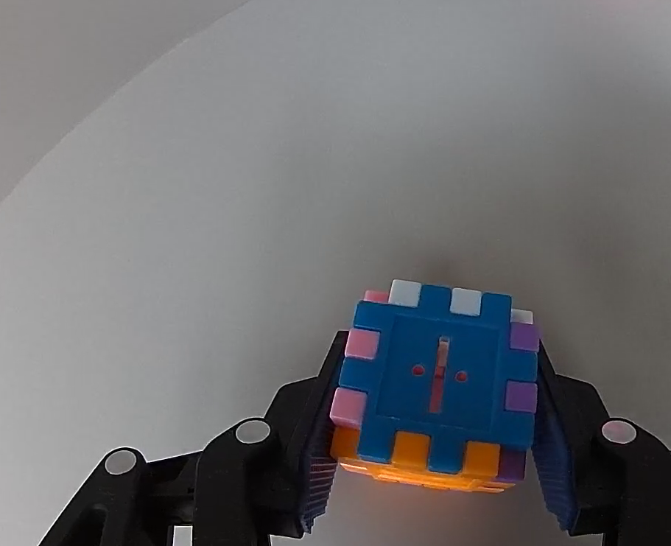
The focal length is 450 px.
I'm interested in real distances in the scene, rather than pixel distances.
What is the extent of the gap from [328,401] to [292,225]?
82mm

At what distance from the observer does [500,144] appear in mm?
169

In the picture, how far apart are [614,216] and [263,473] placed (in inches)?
5.69

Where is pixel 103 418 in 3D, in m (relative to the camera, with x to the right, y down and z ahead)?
(-0.078, 0.047, 0.129)

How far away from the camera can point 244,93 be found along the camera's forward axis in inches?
8.27

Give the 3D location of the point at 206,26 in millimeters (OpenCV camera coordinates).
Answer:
(-94, -158, 262)

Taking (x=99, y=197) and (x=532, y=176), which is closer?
(x=532, y=176)

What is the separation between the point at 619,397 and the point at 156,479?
12.0 cm

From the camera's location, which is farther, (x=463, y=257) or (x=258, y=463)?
(x=463, y=257)

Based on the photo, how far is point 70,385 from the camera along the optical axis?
0.448 feet

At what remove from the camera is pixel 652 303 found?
0.122 meters

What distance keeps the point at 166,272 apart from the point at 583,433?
0.139 metres

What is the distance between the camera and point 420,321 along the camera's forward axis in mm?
91

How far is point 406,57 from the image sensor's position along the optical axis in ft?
0.693

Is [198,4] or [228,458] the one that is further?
[198,4]

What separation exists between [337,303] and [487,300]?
0.058 m

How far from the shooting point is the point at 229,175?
7.02 inches

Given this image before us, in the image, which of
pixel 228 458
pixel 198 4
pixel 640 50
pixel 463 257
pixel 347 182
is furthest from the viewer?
pixel 198 4

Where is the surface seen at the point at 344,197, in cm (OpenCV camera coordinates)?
(0.3, -2.7, 16.4)

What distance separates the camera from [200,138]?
19.4 centimetres

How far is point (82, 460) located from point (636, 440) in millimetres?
151

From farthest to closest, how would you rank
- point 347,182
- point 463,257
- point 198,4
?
point 198,4 > point 347,182 > point 463,257

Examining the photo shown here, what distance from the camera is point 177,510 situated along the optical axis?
0.239 ft
